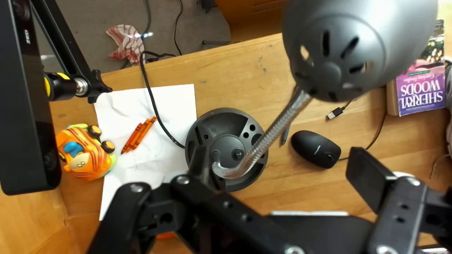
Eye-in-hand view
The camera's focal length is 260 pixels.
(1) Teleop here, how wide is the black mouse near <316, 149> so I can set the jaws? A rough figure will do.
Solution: 6 cm
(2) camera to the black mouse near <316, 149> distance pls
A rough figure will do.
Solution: 53 cm
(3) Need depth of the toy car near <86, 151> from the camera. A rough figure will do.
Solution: 51 cm
